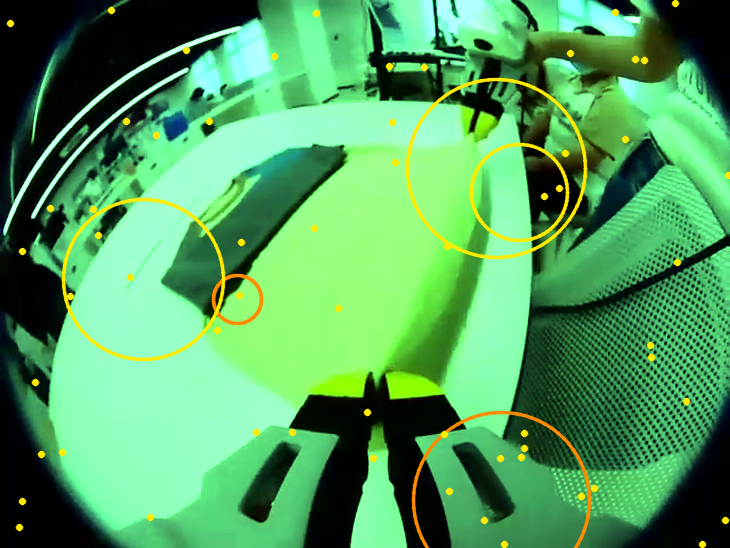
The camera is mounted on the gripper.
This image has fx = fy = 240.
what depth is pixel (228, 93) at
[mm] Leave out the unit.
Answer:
2816
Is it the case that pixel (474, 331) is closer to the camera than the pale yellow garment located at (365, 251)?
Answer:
Yes
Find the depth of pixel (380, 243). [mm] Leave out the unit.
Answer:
225
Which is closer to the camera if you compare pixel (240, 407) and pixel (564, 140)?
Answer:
pixel (240, 407)
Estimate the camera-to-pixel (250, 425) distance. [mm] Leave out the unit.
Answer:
143
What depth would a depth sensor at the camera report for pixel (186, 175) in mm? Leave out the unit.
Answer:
519
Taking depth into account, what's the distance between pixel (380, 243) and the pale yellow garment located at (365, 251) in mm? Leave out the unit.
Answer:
16
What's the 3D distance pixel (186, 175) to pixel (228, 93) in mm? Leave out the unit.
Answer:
4138
